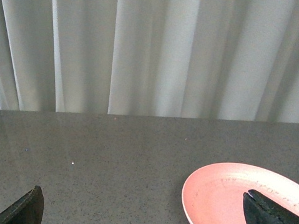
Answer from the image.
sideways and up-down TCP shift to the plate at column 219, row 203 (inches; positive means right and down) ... [6.5, 9.0]
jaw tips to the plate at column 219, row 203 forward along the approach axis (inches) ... 9.4
